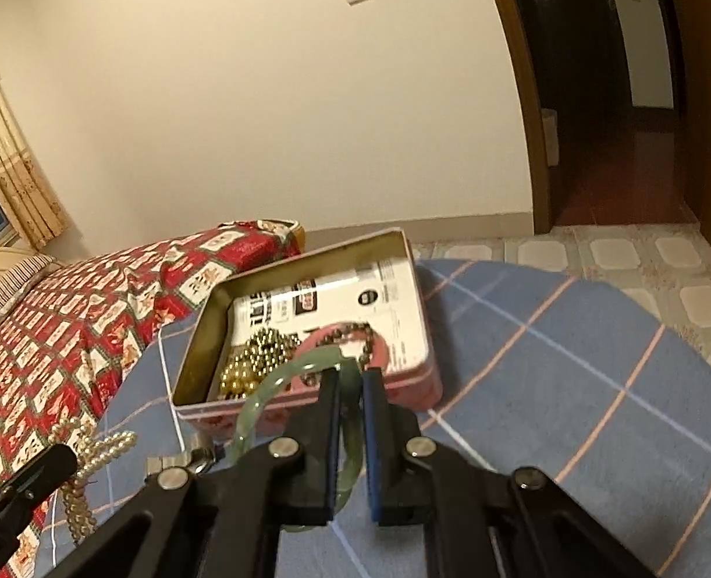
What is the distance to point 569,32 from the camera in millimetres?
1643

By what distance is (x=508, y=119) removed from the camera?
105.3cm

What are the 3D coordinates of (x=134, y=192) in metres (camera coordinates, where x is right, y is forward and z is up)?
(-1.369, 1.855, 0.599)

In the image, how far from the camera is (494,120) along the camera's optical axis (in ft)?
3.523

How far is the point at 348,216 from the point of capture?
1.543 m

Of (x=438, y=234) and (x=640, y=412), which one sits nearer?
(x=640, y=412)

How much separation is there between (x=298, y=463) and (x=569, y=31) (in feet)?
9.269

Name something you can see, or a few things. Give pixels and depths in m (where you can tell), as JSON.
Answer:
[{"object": "blue checked cloth", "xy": [590, 386], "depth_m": 0.183}, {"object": "open pink tin box", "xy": [418, 366], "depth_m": 0.198}, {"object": "red patterned cover", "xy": [95, 311], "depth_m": 0.569}, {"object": "green jade bangle", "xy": [259, 401]}, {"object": "dark beaded bracelet", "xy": [366, 337]}]

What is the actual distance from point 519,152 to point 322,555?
130.3 centimetres

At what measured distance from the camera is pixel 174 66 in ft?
4.087

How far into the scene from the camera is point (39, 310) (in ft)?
2.754

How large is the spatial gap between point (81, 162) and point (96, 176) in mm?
160

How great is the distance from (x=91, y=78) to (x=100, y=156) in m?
0.533

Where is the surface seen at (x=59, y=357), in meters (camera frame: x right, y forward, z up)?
(-0.537, 0.475, -0.126)

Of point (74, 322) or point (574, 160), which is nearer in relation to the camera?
point (74, 322)

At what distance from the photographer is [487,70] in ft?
3.153

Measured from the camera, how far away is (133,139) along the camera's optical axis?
1.584 metres

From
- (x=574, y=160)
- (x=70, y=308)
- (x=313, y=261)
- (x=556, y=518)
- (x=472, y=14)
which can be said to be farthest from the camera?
(x=574, y=160)
